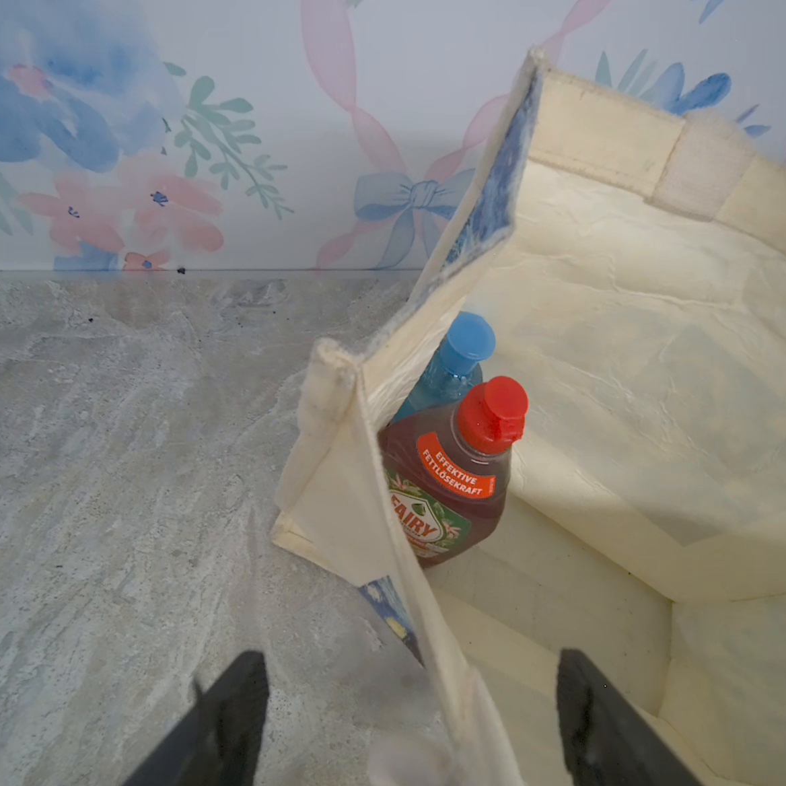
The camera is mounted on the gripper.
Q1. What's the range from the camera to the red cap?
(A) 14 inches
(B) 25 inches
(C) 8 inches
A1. C

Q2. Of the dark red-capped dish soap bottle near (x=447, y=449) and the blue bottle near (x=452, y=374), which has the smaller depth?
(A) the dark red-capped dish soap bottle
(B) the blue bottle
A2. A

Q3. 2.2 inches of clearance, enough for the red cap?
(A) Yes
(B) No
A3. A

